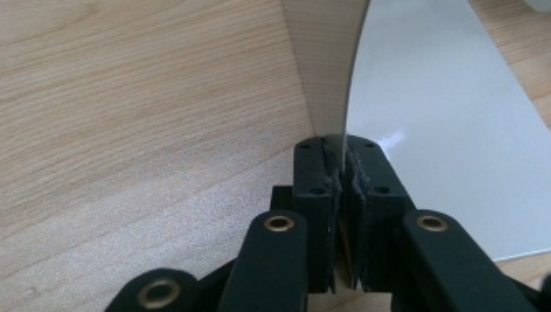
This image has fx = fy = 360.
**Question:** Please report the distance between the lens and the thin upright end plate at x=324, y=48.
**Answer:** That's 88 mm.

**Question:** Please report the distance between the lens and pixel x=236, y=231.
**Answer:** That's 108 mm.

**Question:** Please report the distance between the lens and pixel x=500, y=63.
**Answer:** That's 141 mm.

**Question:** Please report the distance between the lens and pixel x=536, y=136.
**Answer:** That's 123 mm.

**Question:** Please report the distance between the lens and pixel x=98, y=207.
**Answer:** That's 112 mm.

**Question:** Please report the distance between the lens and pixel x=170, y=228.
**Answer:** That's 108 mm.

